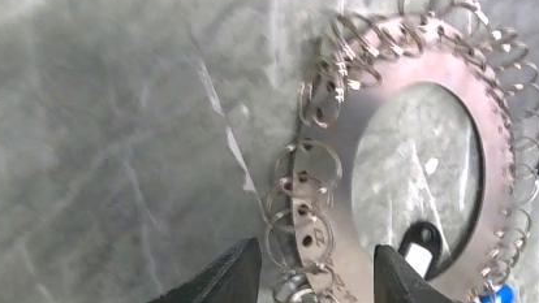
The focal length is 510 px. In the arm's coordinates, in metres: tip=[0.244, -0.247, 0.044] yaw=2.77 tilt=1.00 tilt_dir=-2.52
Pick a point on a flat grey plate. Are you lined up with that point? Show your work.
Flat grey plate: at (422, 73)
Spot straight below the gripper: (256, 236)
Error right in the picture ~ 0.078 m
Error up in the picture ~ 0.062 m
Picture right, in the arm's axes = (cos(yaw), sin(yaw)) = (cos(2.77), sin(2.77)) = (-0.932, 0.363)
Picture up, in the arm's axes = (-sin(yaw), cos(yaw)) = (-0.363, -0.932)
Move = error right * picture right + error up * picture up = 0.078 * (-0.932, 0.363) + 0.062 * (-0.363, -0.932) = (-0.095, -0.029) m
New position = tip + move = (0.244, -0.247) + (-0.095, -0.029) = (0.149, -0.276) m
Distance to move = sqrt((-0.095)**2 + (-0.029)**2) = 0.099 m
Lined up (within 0.02 m)? 0.099 >= 0.02, so no
